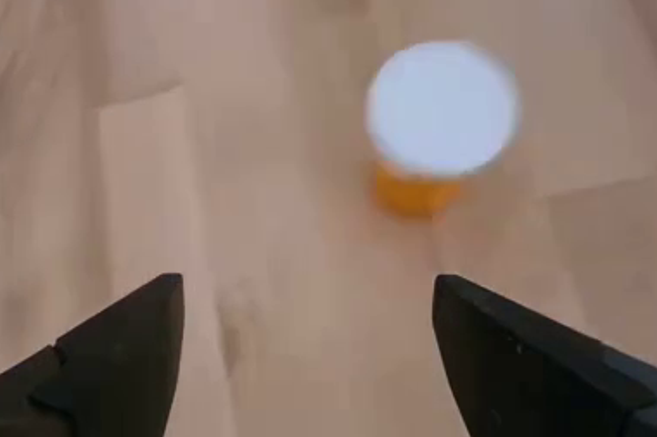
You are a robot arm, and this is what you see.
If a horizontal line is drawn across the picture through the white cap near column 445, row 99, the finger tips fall below it.
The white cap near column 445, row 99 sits 9.3 centimetres from the gripper's fingertips.
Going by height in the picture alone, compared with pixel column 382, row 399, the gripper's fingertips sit higher.
